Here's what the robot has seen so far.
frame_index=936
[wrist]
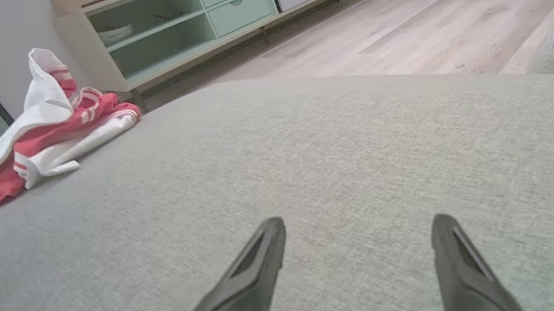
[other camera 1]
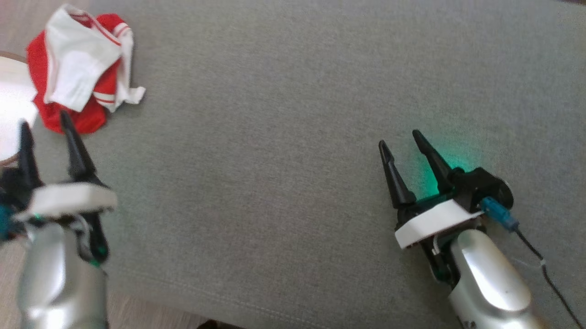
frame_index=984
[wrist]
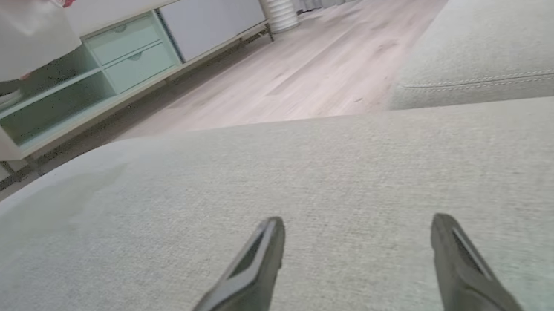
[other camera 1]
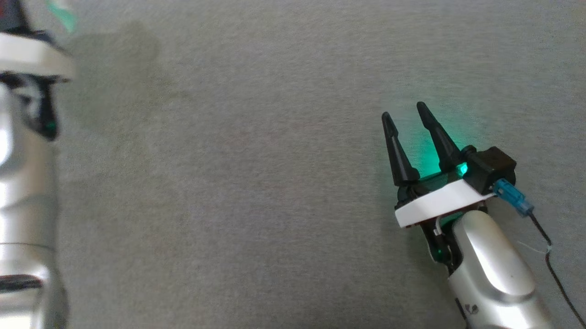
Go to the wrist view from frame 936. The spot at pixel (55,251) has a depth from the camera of 253 mm.
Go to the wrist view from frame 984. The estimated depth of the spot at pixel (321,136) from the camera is 302 mm.
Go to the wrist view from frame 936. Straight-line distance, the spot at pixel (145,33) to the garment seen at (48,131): 1674 mm.
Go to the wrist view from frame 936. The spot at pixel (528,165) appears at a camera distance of 144 mm.
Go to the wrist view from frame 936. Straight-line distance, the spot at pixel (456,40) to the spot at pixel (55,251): 1582 mm.
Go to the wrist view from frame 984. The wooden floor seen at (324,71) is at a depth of 1868 mm.
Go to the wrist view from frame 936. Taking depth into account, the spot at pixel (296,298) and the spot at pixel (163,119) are 356 mm apart.
